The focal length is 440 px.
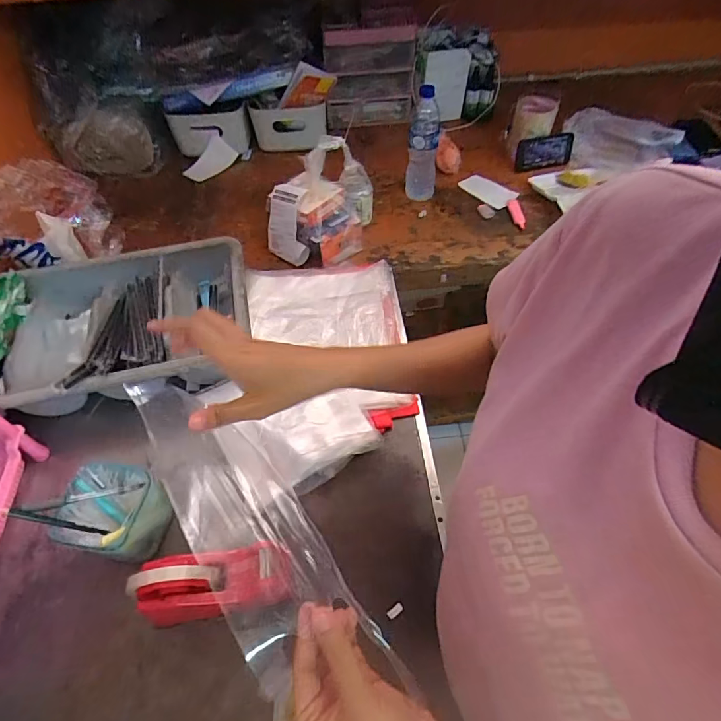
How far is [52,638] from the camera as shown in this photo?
522 millimetres

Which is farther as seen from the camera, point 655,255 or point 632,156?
point 632,156

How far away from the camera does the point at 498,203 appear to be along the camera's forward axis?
1.028 m

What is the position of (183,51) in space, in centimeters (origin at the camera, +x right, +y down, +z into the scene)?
(-40.4, -70.5, 99.6)

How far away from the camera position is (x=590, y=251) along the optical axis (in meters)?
0.245

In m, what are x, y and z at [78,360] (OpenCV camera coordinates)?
(-0.434, 0.001, 0.671)

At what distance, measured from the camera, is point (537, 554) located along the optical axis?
0.806 feet

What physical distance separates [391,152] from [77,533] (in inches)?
41.12

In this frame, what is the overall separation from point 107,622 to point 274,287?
0.558m

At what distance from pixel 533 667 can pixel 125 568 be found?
0.518 m

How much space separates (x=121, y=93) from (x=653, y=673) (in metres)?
1.464

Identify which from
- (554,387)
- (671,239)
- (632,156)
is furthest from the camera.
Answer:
(632,156)

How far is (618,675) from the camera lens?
19.7 centimetres

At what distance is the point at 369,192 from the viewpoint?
0.908 metres

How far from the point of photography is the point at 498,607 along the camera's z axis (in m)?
0.265

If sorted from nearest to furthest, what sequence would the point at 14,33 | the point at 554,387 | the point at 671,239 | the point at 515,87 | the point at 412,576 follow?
the point at 671,239 < the point at 554,387 < the point at 412,576 < the point at 14,33 < the point at 515,87

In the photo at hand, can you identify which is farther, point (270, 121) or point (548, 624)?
point (270, 121)

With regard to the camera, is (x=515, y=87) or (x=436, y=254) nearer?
(x=436, y=254)

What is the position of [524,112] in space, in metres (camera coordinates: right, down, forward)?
(0.401, -0.606, 1.068)

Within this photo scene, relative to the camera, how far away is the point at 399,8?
1.024 metres

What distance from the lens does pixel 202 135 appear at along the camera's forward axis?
1095 mm

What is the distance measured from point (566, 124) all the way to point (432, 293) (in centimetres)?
61.7

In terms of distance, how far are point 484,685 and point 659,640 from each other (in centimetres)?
17.2
